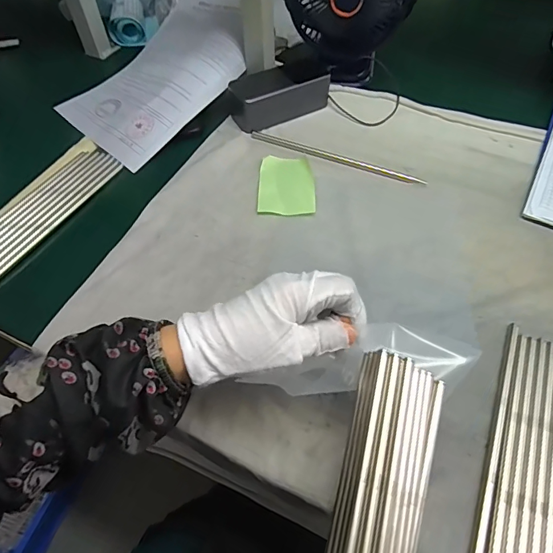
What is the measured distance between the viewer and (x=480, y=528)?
28.6cm

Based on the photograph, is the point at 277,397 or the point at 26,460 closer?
the point at 26,460

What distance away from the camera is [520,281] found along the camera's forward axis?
1.332 feet

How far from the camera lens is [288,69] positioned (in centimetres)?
56.6

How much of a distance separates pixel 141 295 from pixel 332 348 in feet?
0.705

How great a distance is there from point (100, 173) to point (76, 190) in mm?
36

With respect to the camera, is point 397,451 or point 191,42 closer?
point 397,451

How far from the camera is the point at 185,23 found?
0.624 meters

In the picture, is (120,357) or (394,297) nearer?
(120,357)

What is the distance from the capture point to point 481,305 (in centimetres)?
39.0

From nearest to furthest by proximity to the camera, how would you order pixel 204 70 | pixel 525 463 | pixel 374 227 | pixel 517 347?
pixel 525 463 < pixel 517 347 < pixel 374 227 < pixel 204 70

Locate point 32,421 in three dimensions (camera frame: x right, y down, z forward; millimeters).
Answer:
(-142, 84, 241)

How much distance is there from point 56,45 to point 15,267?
1.036 meters

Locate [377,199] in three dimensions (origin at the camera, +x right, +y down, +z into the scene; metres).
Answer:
(0.111, -0.085, 0.458)

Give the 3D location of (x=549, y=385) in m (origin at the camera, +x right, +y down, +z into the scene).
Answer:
(0.226, 0.090, 0.345)

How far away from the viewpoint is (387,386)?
266mm

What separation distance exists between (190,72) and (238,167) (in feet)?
0.531

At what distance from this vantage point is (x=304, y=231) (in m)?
0.445

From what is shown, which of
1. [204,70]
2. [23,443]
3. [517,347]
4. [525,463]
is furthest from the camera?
[204,70]

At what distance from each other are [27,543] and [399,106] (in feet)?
3.542

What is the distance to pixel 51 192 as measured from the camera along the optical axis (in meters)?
0.488

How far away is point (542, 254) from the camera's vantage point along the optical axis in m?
0.422

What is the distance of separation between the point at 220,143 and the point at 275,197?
12.9 centimetres
